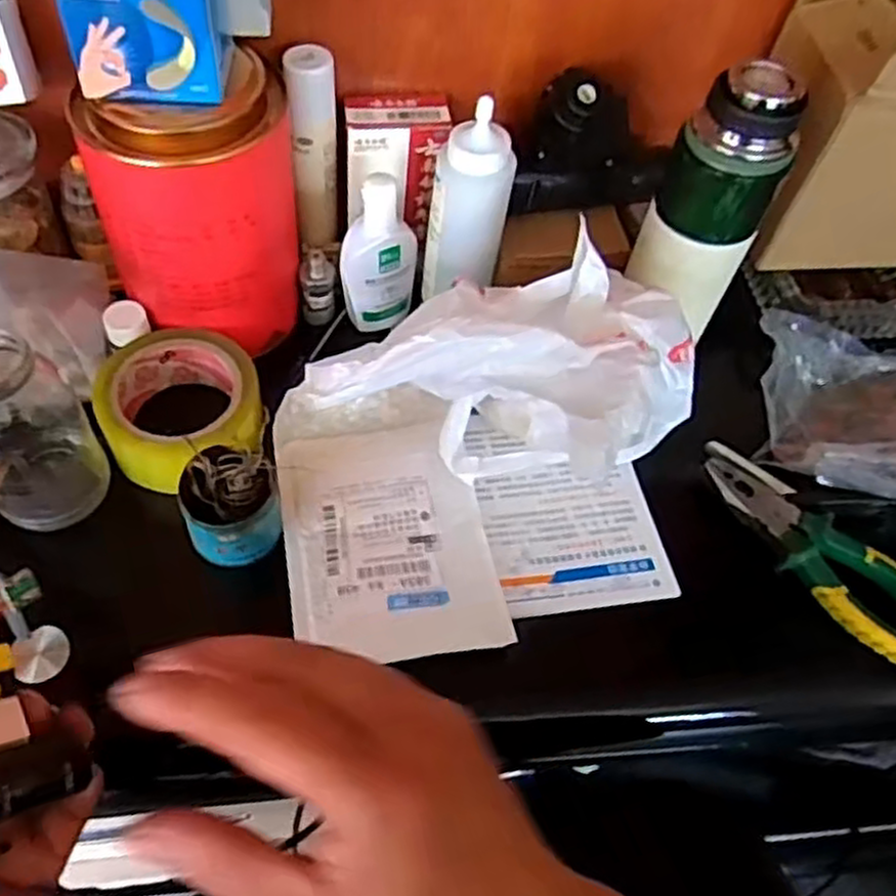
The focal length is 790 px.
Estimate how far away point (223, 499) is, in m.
0.449
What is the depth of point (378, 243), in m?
0.544
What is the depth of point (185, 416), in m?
0.499
